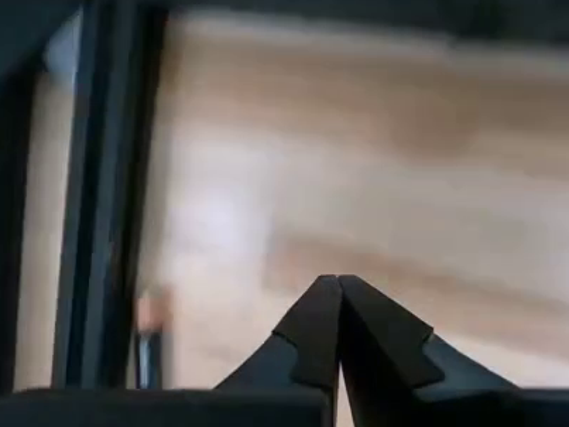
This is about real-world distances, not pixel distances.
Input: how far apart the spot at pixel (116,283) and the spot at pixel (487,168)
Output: 13.7 cm
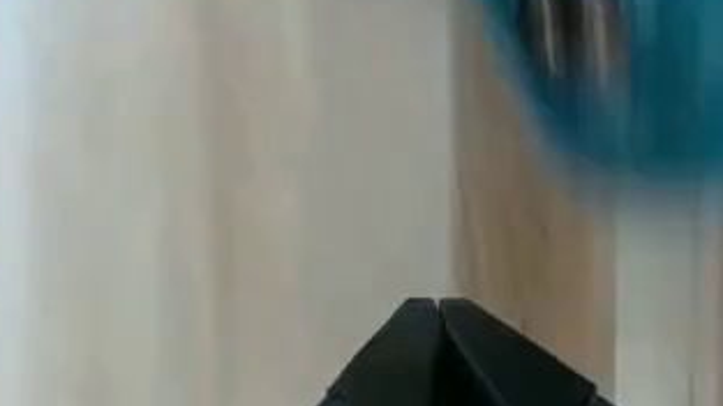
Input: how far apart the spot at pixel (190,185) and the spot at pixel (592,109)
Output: 11.4 cm
